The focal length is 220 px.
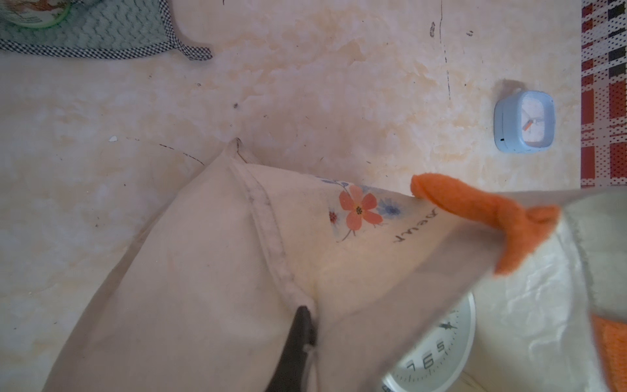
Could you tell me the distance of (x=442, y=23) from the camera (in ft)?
1.14

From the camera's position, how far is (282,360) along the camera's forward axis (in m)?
0.07

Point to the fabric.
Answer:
(204, 270)

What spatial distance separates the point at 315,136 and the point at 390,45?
17.5 centimetres

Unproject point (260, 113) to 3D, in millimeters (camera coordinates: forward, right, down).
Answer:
(269, -68, -92)

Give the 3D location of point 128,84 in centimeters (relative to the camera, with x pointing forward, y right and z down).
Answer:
(22.8, -19.6, -10.6)

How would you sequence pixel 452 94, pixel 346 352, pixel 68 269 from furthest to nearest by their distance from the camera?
pixel 452 94 → pixel 68 269 → pixel 346 352

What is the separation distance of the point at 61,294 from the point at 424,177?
1.102 ft

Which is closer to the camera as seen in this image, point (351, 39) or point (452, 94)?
point (351, 39)

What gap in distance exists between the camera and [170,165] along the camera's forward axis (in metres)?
0.24

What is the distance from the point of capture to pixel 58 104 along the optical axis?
21.2cm

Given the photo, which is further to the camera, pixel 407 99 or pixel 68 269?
pixel 407 99

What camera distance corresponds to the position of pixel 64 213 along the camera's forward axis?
8.46 inches

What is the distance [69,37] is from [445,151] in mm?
470

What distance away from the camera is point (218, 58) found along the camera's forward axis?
0.831 feet

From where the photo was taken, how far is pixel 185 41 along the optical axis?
24.3cm

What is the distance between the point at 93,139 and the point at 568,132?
2.544ft

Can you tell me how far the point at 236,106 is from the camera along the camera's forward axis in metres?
0.26
